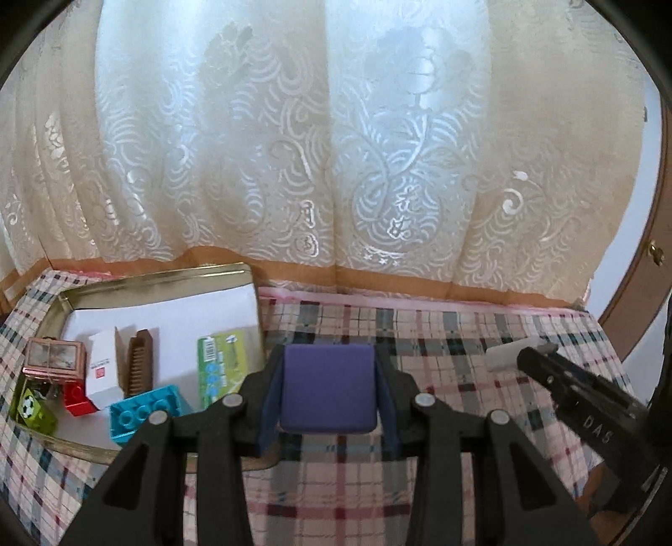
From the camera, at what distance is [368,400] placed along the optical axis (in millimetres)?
95

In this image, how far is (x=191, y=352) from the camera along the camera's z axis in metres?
0.222

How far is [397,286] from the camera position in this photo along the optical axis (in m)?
0.311

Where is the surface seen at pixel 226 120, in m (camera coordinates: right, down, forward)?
(-0.100, -0.162, 0.197)

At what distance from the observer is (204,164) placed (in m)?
0.239

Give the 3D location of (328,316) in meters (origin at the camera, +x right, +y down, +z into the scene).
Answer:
(-0.001, 0.033, 0.281)

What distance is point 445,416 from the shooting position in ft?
0.221

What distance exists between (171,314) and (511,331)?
0.429 meters

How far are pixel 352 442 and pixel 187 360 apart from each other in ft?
0.551

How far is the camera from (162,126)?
0.652 ft

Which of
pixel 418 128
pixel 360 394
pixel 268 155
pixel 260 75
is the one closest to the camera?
pixel 360 394

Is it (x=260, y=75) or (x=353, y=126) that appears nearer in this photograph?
(x=260, y=75)

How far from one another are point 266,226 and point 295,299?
0.292 feet

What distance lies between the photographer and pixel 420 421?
70 mm

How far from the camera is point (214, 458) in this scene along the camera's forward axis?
0.052 meters

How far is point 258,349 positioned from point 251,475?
0.345 feet

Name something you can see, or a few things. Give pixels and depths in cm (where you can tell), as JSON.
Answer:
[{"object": "blue brick", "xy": [145, 413]}, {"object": "pink-framed box", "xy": [55, 357]}, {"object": "cream patterned curtain", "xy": [336, 147], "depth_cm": 21.3}, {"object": "brown comb", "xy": [138, 368], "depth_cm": 18.2}, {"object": "green packet", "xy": [222, 366], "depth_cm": 18.7}, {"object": "white box", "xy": [101, 369]}]

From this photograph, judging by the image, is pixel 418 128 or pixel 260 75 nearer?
pixel 260 75
